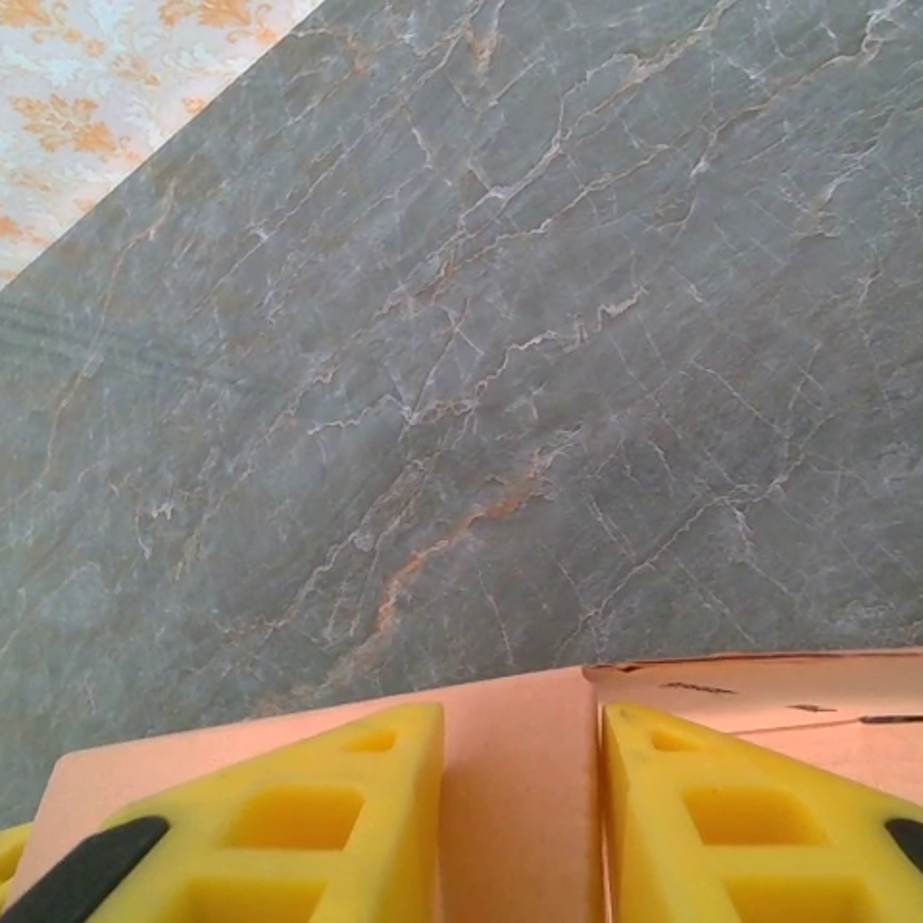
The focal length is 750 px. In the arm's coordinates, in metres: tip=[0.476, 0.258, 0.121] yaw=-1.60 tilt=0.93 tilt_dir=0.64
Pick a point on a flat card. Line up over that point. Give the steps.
Flat card: pixel (518, 789)
Spot straight below the gripper: (528, 738)
Offset right in the image: about 0.003 m
Offset up in the image: about -0.005 m
Image right, in the arm's axes = (cos(yaw), sin(yaw)) = (cos(-1.60), sin(-1.60)) = (-0.029, -1.000)
Image up, in the arm's axes = (-sin(yaw), cos(yaw)) = (1.000, -0.029)
Move = offset right * image right + offset up * image up = 0.003 * (-0.029, -1.000) + (-0.005) * (1.000, -0.029) = (-0.005, -0.003) m
Goal = tip + move = (0.476, 0.258) + (-0.005, -0.003) = (0.471, 0.255) m
Length of the move = sqrt((-0.005)^2 + (-0.003)^2) = 0.006 m
Lined up to begin with (within 0.02 m)? 0.006 < 0.02, so yes
